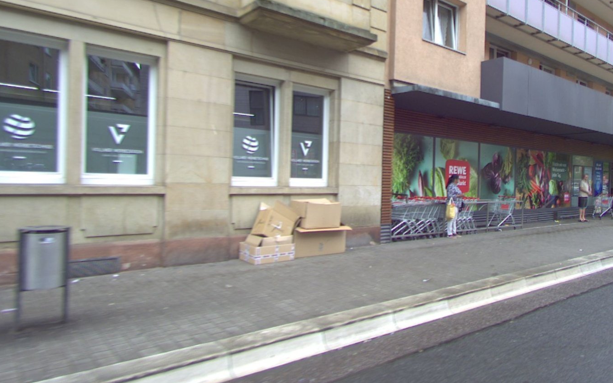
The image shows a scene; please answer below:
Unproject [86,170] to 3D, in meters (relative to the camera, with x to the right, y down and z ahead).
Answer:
(-3.11, -0.30, 6.73)

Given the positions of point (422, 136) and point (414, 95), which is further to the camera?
point (422, 136)

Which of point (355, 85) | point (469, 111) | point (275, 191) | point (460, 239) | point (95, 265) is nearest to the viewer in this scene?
point (95, 265)

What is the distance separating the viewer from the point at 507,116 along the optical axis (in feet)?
41.3

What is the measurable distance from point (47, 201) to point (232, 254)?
2.76m

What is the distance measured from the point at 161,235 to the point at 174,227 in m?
0.22

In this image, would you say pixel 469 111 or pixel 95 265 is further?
pixel 469 111

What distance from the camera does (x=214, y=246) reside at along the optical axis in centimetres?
745

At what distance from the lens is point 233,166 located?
7.70m

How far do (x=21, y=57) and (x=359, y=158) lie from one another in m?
7.54

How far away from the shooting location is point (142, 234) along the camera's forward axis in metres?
6.92

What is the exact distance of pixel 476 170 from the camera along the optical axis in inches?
527

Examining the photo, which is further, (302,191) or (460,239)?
(460,239)

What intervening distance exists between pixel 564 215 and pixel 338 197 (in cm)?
1228

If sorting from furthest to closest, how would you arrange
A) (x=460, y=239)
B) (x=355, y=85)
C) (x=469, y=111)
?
1. (x=469, y=111)
2. (x=460, y=239)
3. (x=355, y=85)

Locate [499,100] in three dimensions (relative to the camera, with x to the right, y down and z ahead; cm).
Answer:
(488, -222, 1096)

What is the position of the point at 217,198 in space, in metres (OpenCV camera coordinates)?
(-1.42, 0.11, 7.48)

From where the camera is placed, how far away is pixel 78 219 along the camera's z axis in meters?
6.42

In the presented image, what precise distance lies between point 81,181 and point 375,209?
5466mm

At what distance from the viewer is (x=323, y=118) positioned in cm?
910

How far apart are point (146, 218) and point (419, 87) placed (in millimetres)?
5735

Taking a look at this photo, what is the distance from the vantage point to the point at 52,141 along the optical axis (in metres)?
6.50

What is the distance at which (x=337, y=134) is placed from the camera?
8.95 meters
